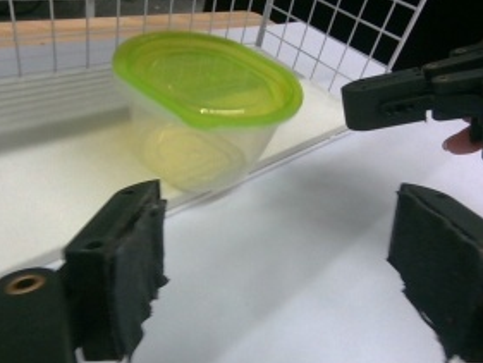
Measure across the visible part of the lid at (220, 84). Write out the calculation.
Actual size ≈ 10.3 cm
Opposite edges: (114, 63), (301, 100)
Size in pixels = √((301 − 114)² + (100 − 63)²) = 191 px
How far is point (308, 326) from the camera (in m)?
0.197
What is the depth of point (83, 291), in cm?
7.1
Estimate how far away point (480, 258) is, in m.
0.071
